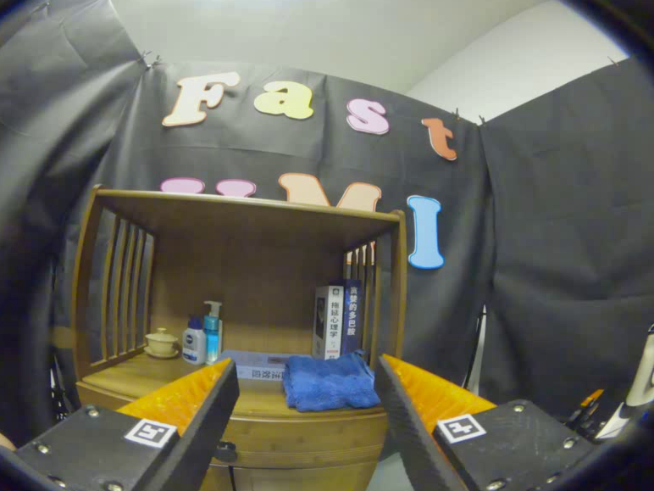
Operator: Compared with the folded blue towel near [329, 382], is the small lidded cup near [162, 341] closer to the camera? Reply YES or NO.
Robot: NO.
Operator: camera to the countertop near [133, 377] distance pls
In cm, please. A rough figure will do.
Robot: About 38 cm.
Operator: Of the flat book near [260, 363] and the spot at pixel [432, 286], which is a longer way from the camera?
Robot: My answer is the spot at pixel [432, 286].
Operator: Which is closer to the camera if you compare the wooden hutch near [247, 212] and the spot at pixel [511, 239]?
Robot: The wooden hutch near [247, 212].
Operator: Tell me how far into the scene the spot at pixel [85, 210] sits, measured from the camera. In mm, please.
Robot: The camera is 634 mm from the spot at pixel [85, 210].
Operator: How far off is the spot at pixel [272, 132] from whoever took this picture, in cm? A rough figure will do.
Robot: Estimated at 98 cm.
